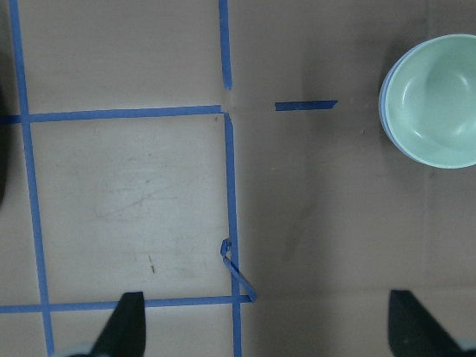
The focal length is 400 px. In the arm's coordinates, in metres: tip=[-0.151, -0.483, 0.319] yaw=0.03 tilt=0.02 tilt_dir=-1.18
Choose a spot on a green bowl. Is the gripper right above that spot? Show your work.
Green bowl: at (449, 100)
Where the gripper would land: (246, 166)
Error right in the picture ~ 0.236 m
Error up in the picture ~ 0.078 m
Picture right, in the arm's axes = (cos(yaw), sin(yaw)) = (cos(0.03), sin(0.03)) = (1.000, 0.030)
Picture up, in the arm's axes = (-sin(yaw), cos(yaw)) = (-0.030, 1.000)
Move = error right * picture right + error up * picture up = 0.236 * (1.000, 0.030) + 0.078 * (-0.030, 1.000) = (0.234, 0.085) m
Goal = tip + move = (-0.151, -0.483) + (0.234, 0.085) = (0.083, -0.398) m
Distance to move = sqrt(0.234**2 + 0.085**2) = 0.249 m
Lined up (within 0.02 m)? 0.249 >= 0.02, so no
